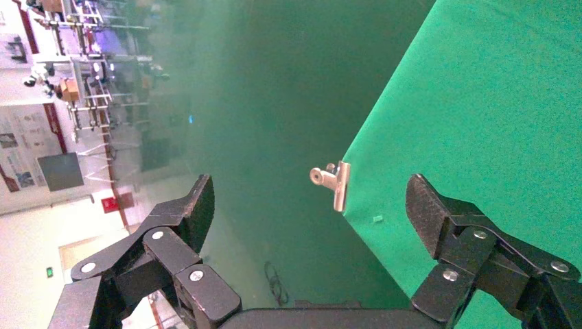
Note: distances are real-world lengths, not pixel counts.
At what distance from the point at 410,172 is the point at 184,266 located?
0.303 m

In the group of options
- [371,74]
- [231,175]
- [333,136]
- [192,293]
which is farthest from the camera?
[231,175]

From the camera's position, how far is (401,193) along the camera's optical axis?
1.169ft

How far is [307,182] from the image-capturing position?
497 mm

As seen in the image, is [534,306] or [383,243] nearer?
[534,306]

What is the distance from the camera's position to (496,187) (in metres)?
0.275

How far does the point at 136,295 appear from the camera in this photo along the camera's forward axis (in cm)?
10.0

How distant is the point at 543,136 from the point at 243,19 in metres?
0.486

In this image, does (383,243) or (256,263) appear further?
(256,263)

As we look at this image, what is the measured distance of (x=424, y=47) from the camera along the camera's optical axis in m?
0.295

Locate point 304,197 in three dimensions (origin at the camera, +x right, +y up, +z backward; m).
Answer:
(0.022, -0.051, -0.515)

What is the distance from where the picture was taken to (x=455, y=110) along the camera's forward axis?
0.287 meters

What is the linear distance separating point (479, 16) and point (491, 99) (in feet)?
0.235

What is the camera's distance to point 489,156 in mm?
273

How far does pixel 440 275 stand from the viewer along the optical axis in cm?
8.5

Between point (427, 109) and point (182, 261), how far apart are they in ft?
0.958

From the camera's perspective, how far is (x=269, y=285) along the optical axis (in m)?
0.708

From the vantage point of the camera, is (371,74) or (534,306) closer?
(534,306)

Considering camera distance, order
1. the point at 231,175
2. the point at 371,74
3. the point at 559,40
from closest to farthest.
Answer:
the point at 559,40
the point at 371,74
the point at 231,175

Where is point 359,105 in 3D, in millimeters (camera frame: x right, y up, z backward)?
(86, 80, -376)

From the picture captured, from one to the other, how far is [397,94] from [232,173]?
18.91 inches

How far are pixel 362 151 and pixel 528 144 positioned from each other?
17.6cm

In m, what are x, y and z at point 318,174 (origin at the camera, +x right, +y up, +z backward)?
(0.042, -0.010, -0.464)
